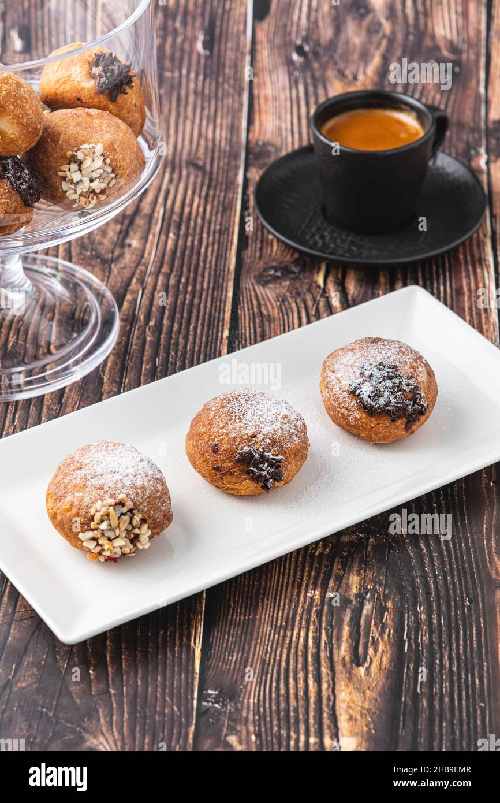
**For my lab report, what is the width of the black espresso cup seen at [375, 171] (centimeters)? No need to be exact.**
Maybe 6cm.

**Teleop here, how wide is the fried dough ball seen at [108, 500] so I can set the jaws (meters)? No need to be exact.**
The fried dough ball seen at [108, 500]: about 0.05m.

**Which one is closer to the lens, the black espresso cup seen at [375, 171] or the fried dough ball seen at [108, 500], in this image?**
The fried dough ball is closest.

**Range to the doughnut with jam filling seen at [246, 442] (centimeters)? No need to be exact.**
56cm.

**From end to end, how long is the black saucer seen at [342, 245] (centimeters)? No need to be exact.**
That's around 12cm.

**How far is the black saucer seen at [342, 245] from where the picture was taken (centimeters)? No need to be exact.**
Approximately 71cm.

